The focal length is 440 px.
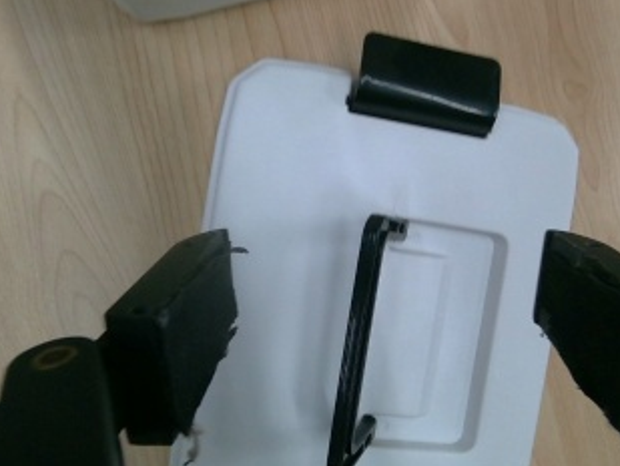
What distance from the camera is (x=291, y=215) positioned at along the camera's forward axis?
20.4cm

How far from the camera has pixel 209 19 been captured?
0.220 m

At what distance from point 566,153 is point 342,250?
0.126m

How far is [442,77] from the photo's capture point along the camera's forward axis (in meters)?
0.189

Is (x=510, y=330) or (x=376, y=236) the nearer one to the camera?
(x=376, y=236)

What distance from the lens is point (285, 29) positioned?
0.222 m

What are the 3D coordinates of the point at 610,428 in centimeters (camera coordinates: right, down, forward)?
(17.8, 11.6, 24.0)

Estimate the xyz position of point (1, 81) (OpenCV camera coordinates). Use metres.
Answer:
(-0.143, -0.071, 0.216)

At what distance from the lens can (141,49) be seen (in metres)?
0.219

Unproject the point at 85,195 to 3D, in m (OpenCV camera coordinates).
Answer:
(-0.108, -0.018, 0.220)

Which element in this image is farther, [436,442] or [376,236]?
[436,442]

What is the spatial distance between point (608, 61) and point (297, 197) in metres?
0.193

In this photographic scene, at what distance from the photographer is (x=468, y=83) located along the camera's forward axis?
7.46 inches

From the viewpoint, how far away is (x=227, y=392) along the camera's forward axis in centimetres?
21.0

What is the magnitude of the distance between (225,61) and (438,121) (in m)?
0.109

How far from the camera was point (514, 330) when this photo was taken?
21.6 centimetres

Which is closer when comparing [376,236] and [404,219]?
[376,236]

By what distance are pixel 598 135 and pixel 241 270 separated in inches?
8.23

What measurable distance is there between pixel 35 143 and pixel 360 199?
15.7 centimetres

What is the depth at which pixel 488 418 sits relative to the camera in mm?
217

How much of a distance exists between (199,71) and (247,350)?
0.454 ft
